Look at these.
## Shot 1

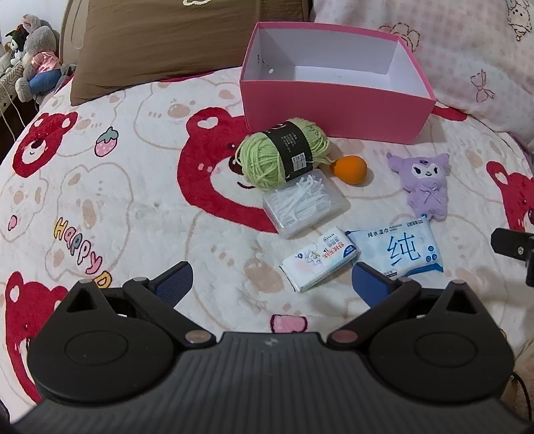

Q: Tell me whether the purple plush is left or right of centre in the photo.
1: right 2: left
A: 1
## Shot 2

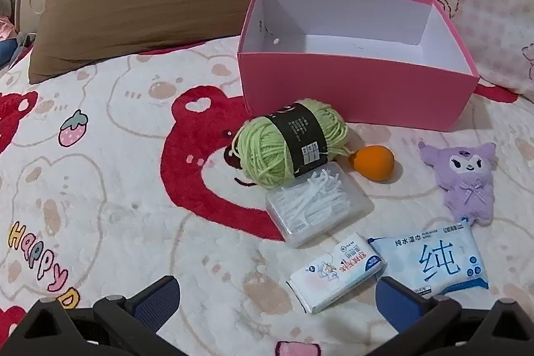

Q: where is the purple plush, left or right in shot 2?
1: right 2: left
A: 1
